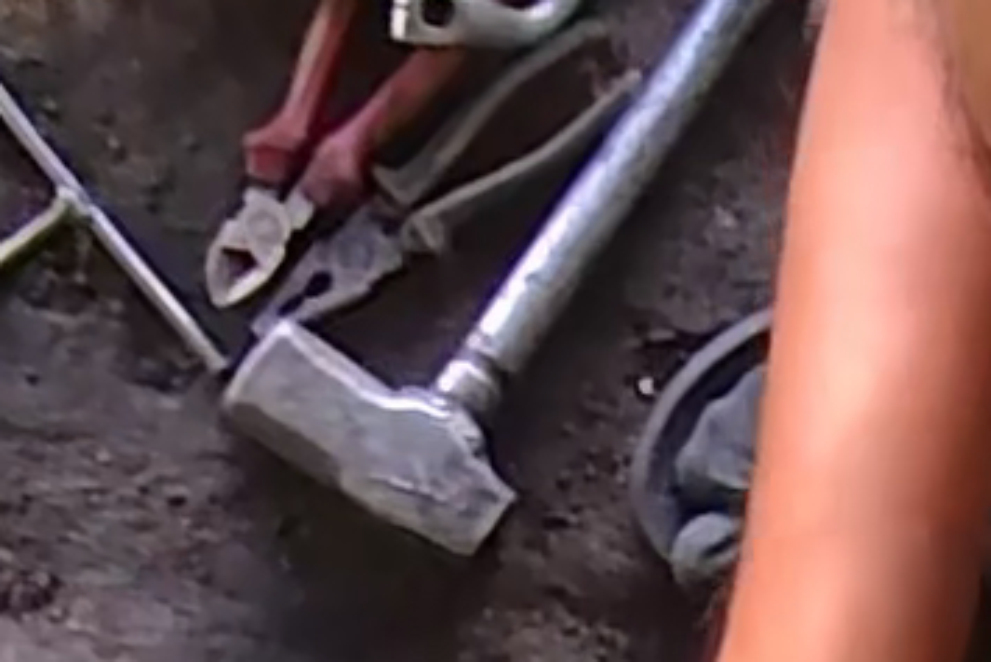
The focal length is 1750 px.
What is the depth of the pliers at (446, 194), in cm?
67.7
